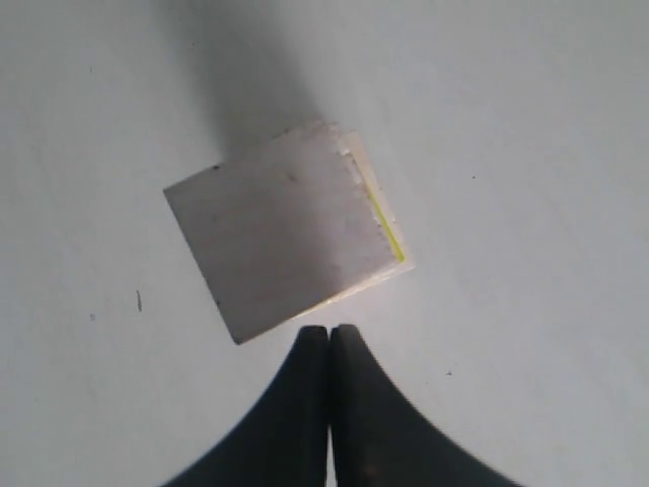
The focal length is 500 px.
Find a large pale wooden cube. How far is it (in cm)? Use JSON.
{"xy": [289, 228], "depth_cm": 10.7}
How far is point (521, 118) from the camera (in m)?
0.35
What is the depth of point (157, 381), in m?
0.33
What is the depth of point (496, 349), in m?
0.33
